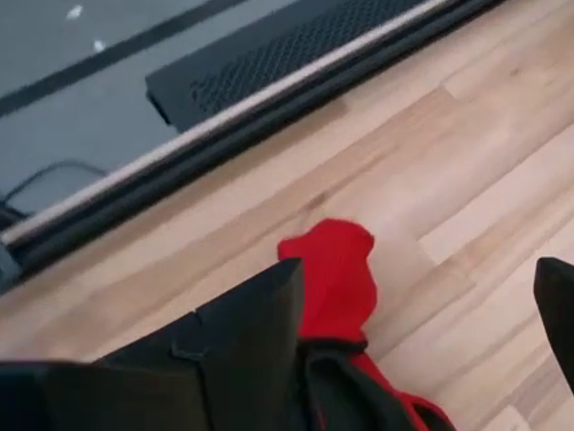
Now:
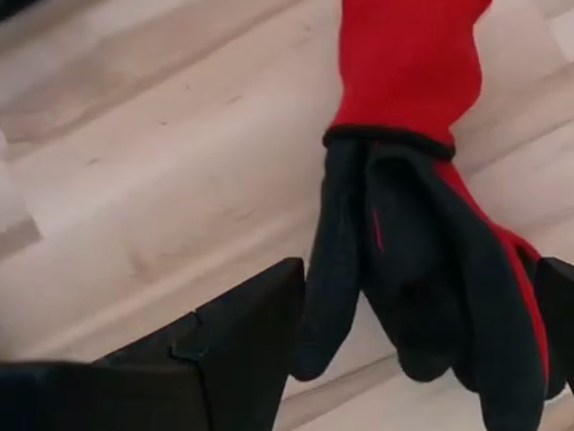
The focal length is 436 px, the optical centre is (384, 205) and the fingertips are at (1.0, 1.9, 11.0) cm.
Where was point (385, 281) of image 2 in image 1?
out of view
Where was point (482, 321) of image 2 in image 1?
out of view
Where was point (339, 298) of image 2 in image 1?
out of view
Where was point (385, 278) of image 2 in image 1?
out of view
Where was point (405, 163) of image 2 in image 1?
[332, 361]
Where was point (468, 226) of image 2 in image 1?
[383, 404]
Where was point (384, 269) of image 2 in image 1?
out of view
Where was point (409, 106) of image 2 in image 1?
[330, 321]
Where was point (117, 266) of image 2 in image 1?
out of view
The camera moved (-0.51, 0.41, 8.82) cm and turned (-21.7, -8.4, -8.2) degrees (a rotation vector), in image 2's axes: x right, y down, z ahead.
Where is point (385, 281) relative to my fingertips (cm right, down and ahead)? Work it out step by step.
Match in image 1: out of view, so can't triangulate
Estimated depth ≈ 16.5 cm
Right of the camera = (x - centre x) · depth / focal length = (385 - 384) · 16.5 / 436 = 0.0 cm
Down from the camera = (y - centre y) · depth / focal length = (281 - 205) · 16.5 / 436 = 2.9 cm
From the fingertips = (right, down, depth) - fingertips = (0.0, 2.9, 16.5) - (1.0, 1.9, 11.0) = (-1.0, 1.0, 5.5) cm
Would the fingertips close on that exact spot? no
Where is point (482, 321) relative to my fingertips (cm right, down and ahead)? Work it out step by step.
Match in image 1: out of view, so can't triangulate
Estimated depth ≈ 15.5 cm
Right of the camera = (x - centre x) · depth / focal length = (482 - 384) · 15.5 / 436 = 3.5 cm
Down from the camera = (y - centre y) · depth / focal length = (321 - 205) · 15.5 / 436 = 4.1 cm
From the fingertips = (right, down, depth) - fingertips = (3.5, 4.1, 15.5) - (1.0, 1.9, 11.0) = (2.5, 2.2, 4.5) cm
Would the fingertips close on that exact spot? no
